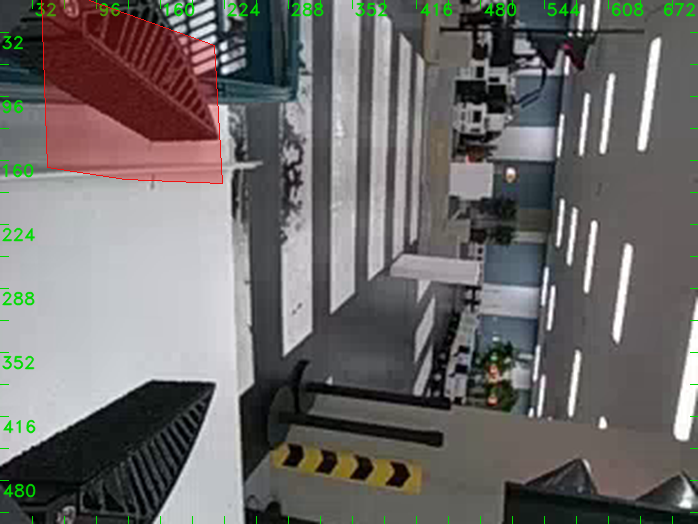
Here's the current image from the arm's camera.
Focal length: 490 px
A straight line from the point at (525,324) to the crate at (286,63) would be 13.53 m long.
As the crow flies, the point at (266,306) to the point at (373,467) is 0.98 m.
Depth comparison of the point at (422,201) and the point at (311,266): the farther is the point at (422,201).
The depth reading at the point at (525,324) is 12.89 m.
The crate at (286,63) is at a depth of 0.41 m.
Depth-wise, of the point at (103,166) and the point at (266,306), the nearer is the point at (103,166).
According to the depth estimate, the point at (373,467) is 2.45 m from the camera.
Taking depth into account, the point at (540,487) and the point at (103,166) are 1.67 m apart.
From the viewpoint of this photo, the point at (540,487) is 1.59 m away.
